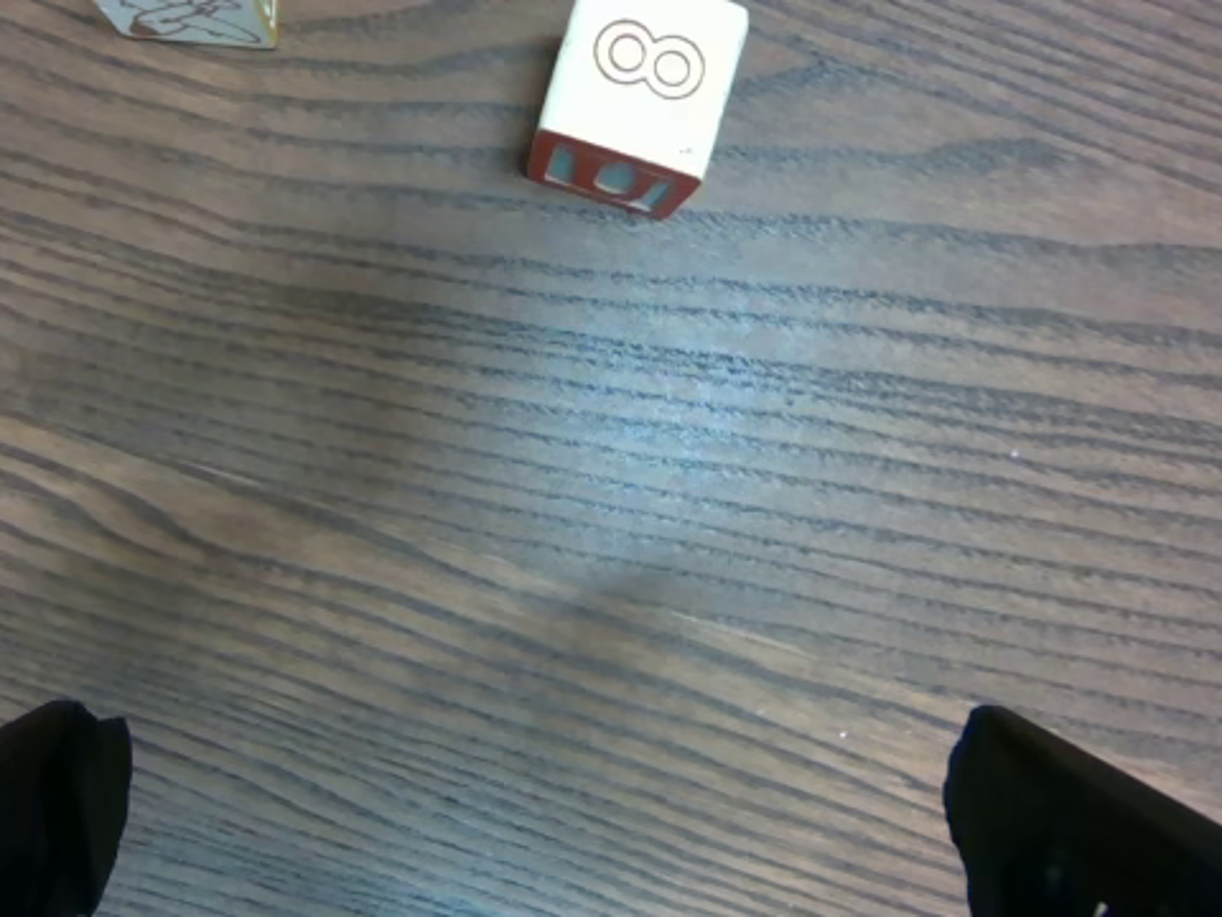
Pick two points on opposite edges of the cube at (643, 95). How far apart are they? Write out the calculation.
Real size ≈ 2.9 cm
Endpoints: (555, 69), (720, 118)
Size in pixels = √((720 − 555)² + (118 − 69)²) = 172 px
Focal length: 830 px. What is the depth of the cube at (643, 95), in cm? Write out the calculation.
Depth = focal length × real size ÷ size in pixels = 830 × 2.9 ÷ 172 = 14.0 cm
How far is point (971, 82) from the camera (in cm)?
17.3
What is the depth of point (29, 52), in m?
0.164
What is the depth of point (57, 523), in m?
0.167
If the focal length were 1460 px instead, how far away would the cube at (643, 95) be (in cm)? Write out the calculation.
Depth = focal length × real size ÷ size in pixels = 1460 × 2.9 ÷ 172 = 24.6 cm
